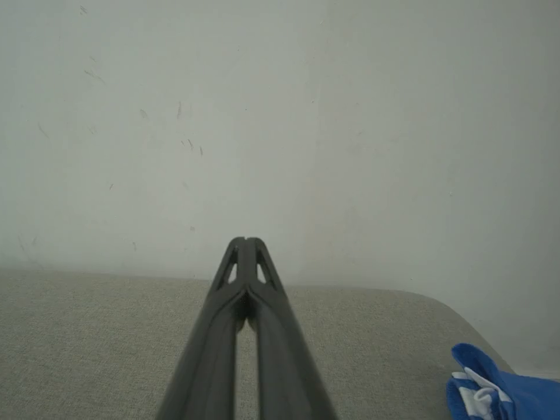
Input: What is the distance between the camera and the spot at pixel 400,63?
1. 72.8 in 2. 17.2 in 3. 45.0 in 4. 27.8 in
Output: 2
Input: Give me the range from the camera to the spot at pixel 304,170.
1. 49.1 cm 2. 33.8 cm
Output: 1
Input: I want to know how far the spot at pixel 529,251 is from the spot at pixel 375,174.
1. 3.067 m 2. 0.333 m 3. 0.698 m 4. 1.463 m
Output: 2
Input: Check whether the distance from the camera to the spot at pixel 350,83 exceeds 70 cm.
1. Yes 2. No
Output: 2
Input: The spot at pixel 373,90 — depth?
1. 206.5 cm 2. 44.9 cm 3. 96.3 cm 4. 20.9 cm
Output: 2
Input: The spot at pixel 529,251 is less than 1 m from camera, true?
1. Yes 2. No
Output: 1
